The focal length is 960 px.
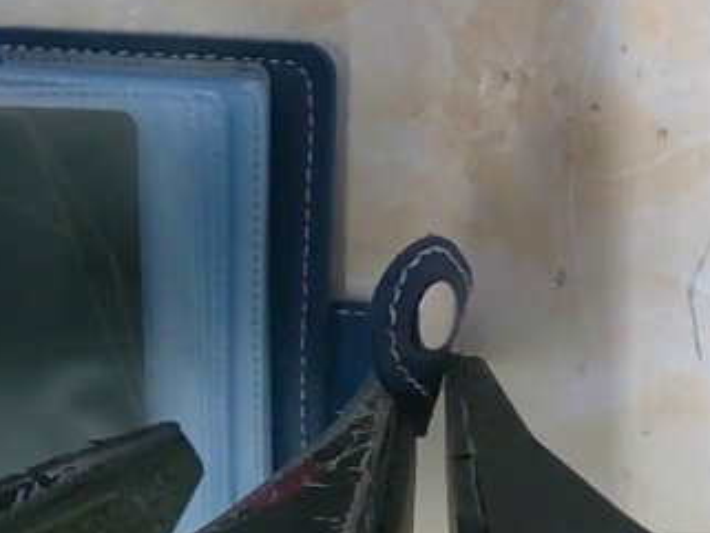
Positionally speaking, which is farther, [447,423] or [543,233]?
[543,233]

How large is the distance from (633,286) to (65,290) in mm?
91

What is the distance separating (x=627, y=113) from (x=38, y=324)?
99 mm

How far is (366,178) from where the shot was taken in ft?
0.504

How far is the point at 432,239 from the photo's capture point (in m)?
0.152

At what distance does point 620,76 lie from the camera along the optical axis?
13.9cm

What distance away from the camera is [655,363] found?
0.147m

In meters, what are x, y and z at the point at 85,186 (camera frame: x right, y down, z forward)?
(-0.042, -0.013, 0.156)

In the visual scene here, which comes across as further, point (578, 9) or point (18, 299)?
point (18, 299)

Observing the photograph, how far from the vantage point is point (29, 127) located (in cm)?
15.5

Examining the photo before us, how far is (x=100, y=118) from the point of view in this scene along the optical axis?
6.07 inches

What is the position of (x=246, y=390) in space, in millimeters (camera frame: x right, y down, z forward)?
(-17, 20, 160)

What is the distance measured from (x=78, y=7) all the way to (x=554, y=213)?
3.34 inches

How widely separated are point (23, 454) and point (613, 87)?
113 millimetres

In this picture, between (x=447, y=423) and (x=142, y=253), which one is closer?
(x=447, y=423)

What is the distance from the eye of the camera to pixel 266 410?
16.0 centimetres

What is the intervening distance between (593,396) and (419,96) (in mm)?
55

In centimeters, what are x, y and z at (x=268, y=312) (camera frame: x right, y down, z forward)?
(-1.3, 0.7, 15.7)

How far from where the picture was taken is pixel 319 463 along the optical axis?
101 millimetres

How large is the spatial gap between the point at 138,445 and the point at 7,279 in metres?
0.037

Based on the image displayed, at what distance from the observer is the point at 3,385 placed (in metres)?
0.164
